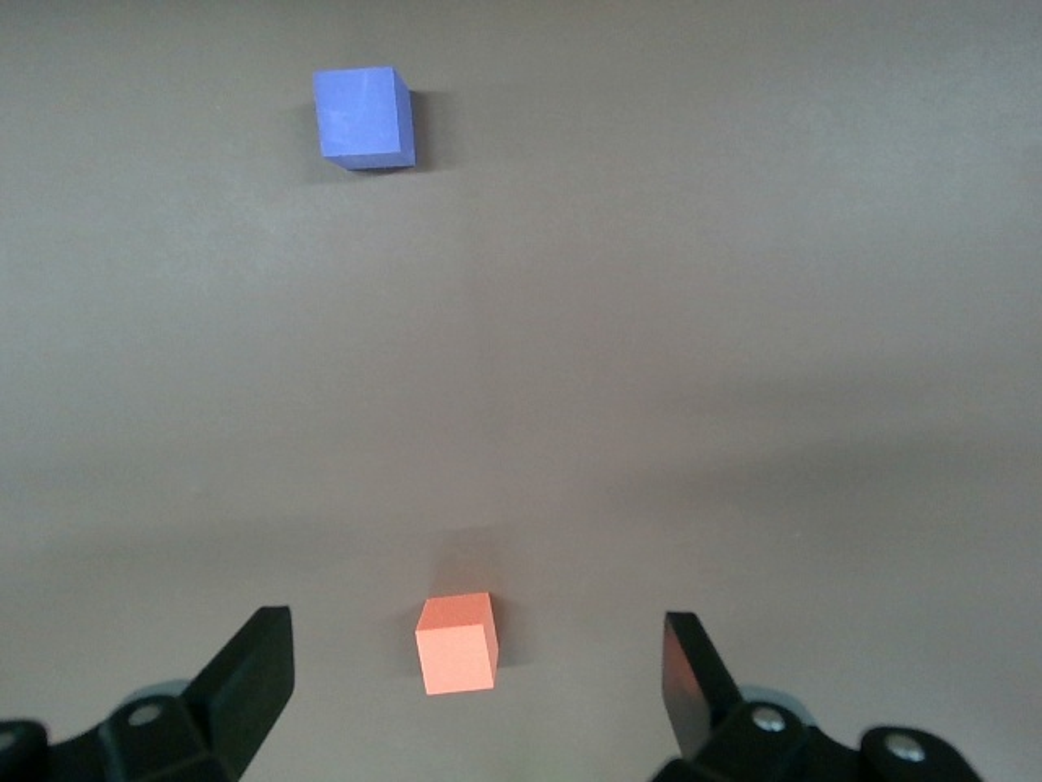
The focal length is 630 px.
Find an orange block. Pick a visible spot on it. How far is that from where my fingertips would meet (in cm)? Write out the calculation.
Where the fingertips would meet: pixel (483, 623), depth ≈ 16.4 cm
Orange block: pixel (458, 644), depth ≈ 54.5 cm
Ahead = object depth − fingertip depth = 54.5 − 16.4 = 38.1 cm
Right of the fingertips ≈ -4.7 cm
Down from the fingertips ≈ 15.8 cm
Distance = √(ahead² + right² + down²) = √(38.1² + (-4.7)² + 15.8²) = 41.5 cm
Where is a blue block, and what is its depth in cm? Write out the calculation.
Pixel: (363, 106)
Edge pixels: (318, 122), (411, 115)
Size in pixels = √((411 − 318)² + (122 − 115)²) = 93 px
True size ≈ 6.9 cm
Distance = focal length × true size / size in pixels = 630 × 6.9 / 93 = 46.7 cm
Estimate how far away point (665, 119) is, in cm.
51.5
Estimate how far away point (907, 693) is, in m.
0.615
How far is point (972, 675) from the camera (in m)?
0.610
